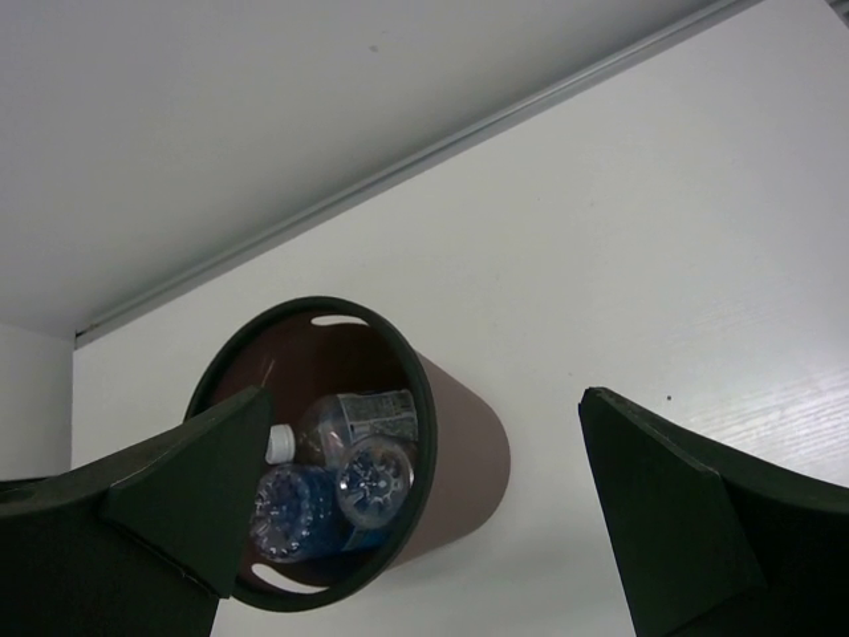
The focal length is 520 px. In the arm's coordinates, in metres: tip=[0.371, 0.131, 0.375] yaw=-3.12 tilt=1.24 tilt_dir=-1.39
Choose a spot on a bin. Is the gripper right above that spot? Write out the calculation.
Bin: pixel (464, 458)
Spot straight below the gripper: (602, 477)
Error right in the picture ≈ -0.075 m
Error up in the picture ≈ 0.007 m
Picture right, in the arm's axes = (cos(yaw), sin(yaw)) = (cos(-3.12), sin(-3.12)) = (-1.000, -0.022)
Picture up, in the arm's axes = (-sin(yaw), cos(yaw)) = (0.022, -1.000)
Move = error right × picture right + error up × picture up = -0.075 × (-1.000, -0.022) + 0.007 × (0.022, -1.000) = (0.075, -0.005) m
Goal = tip + move = (0.371, 0.131) + (0.075, -0.005) = (0.446, 0.126) m
Length of the move = √(0.075² + (-0.005)²) = 0.075 m
Lined up (within 0.02 m)? 0.075 ≥ 0.02, so no
